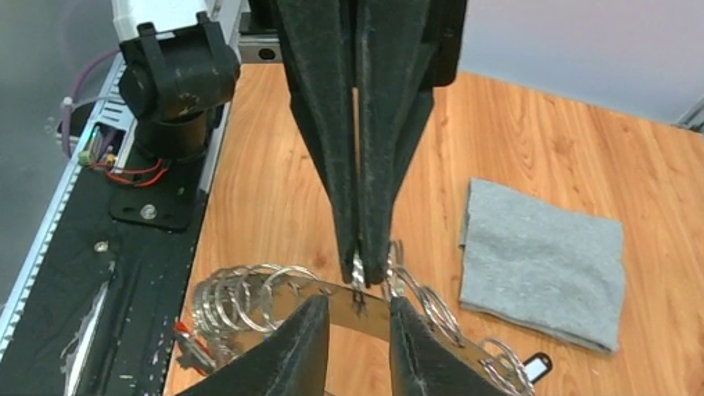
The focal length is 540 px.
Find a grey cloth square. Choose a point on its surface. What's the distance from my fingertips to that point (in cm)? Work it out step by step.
Where the fingertips would meet: at (357, 309), depth ≈ 14.9 cm
Grey cloth square: at (543, 270), depth ≈ 56.1 cm
Forward = object depth − fingertip depth = 56.1 − 14.9 = 41.2 cm
Right of the fingertips ≈ 17.6 cm
Down from the fingertips ≈ 1.4 cm
Straight-line distance = √(forward² + right² + down²) = √(41.2² + 17.6² + 1.4²) = 44.8 cm
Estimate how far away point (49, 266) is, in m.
0.445
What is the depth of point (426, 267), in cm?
55.9
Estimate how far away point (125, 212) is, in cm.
48.8
